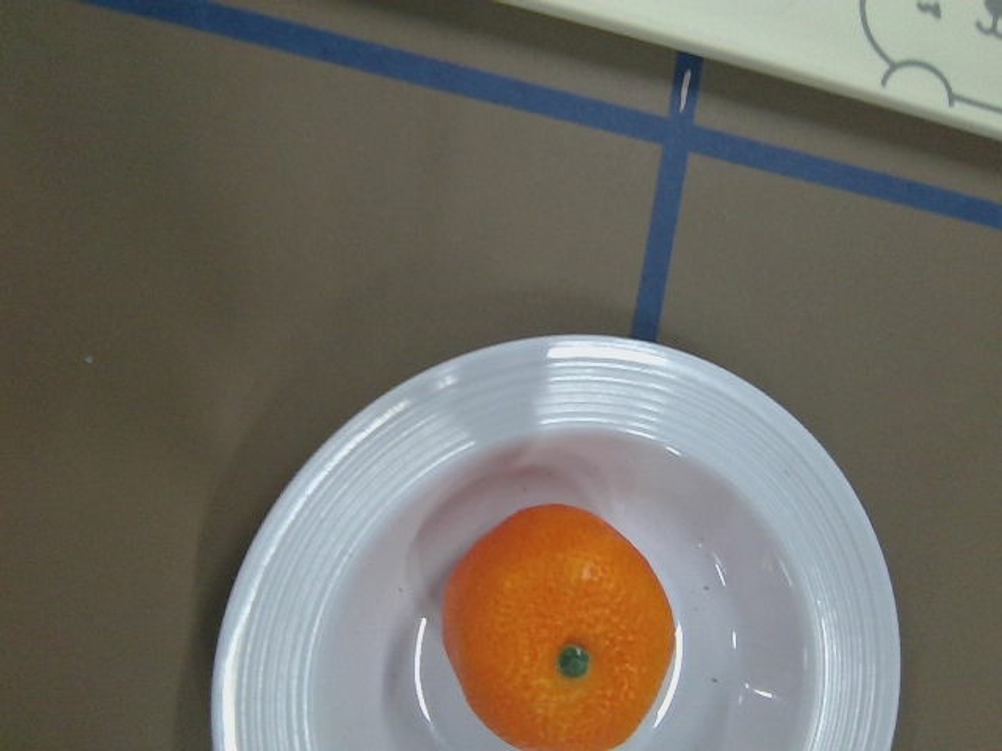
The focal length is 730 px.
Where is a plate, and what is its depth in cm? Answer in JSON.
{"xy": [631, 431], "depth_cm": 23.5}
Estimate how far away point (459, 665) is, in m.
0.21
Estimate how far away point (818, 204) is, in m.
0.27
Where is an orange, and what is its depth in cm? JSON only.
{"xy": [558, 626], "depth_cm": 20.0}
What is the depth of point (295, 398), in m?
0.24
